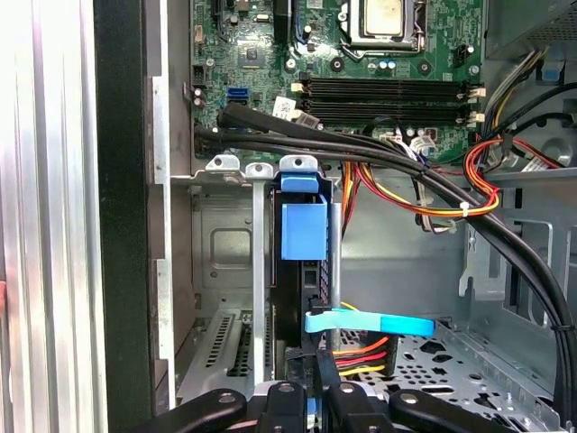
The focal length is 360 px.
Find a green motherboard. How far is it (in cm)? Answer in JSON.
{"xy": [235, 54], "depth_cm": 29.4}
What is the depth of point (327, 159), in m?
0.235
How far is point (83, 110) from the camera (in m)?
0.308
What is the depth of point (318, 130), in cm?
23.3
